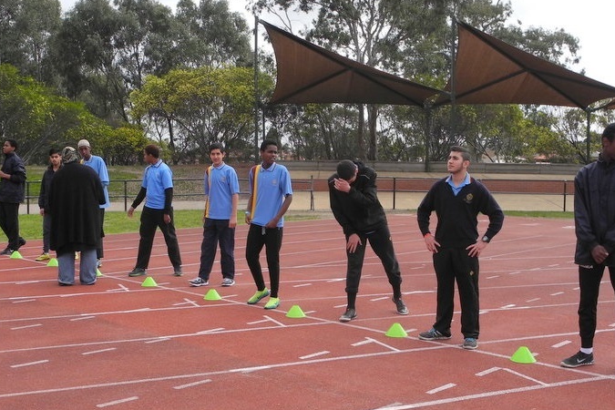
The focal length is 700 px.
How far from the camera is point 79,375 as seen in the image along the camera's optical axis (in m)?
4.98

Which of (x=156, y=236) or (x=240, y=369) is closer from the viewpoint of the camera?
(x=240, y=369)

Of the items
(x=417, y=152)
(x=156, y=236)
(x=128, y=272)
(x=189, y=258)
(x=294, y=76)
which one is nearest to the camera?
(x=128, y=272)

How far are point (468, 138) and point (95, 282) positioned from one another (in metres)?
38.3

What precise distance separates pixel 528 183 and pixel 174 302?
2547 cm

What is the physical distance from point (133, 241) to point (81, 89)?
38.3 m

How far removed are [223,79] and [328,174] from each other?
9001mm

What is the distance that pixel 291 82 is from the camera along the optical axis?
28.1 metres

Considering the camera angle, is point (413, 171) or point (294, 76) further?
point (413, 171)

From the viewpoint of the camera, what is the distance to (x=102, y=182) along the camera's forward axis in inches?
389

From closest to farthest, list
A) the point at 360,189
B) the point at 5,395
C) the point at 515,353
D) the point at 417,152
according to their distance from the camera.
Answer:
the point at 5,395, the point at 515,353, the point at 360,189, the point at 417,152

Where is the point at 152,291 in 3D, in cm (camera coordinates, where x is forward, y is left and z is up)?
(857, 190, -106)

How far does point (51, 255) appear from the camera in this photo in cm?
1181

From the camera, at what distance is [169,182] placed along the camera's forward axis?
9485 millimetres

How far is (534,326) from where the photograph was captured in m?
6.76

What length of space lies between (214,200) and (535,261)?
5.84m

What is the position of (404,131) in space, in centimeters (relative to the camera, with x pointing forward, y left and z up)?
(4473, -618, 469)

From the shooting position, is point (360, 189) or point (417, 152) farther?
point (417, 152)

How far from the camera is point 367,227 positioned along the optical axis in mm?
6862

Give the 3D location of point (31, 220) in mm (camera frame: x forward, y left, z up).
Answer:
(18103, 7155, -413)

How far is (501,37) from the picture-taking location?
162ft

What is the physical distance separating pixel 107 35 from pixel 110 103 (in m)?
5.75

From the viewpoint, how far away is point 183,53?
1913 inches
